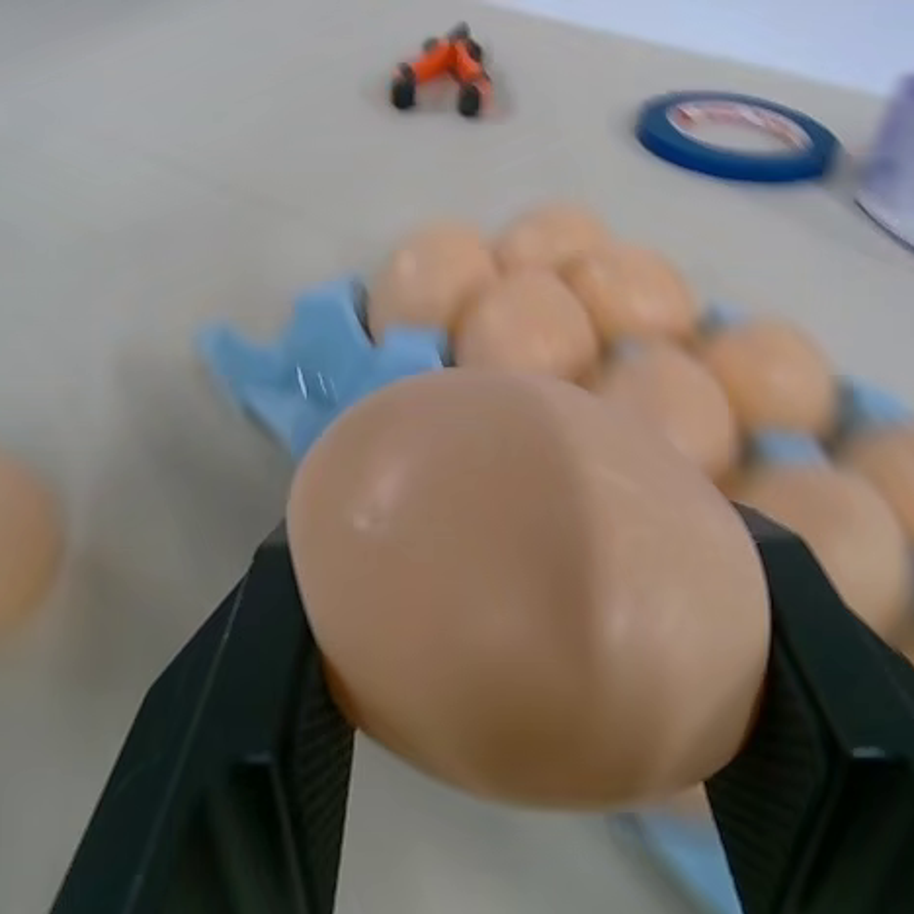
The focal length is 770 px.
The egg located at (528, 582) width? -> The egg located at (528, 582): about 4cm.
